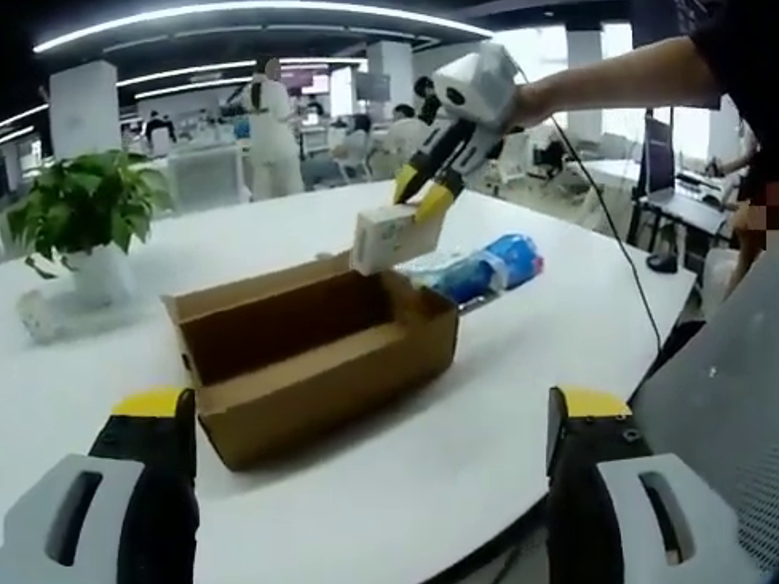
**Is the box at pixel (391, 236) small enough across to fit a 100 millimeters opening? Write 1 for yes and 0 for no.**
1

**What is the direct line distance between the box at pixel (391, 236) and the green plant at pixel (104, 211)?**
482 millimeters

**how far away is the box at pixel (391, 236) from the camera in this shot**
338 millimeters

